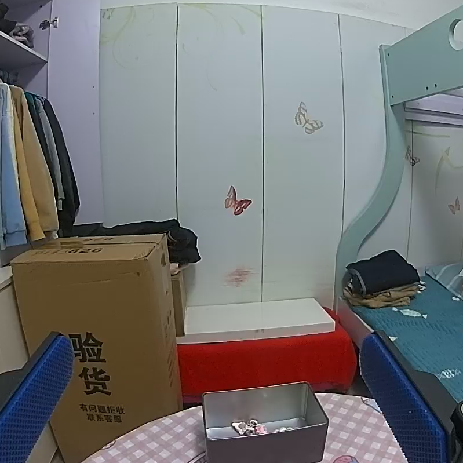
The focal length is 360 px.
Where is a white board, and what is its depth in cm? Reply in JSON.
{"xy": [219, 57], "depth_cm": 152.7}
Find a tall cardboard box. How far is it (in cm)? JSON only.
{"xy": [103, 292], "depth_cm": 93.8}
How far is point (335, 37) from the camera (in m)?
1.525
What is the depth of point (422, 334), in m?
1.183
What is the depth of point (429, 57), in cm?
114.1
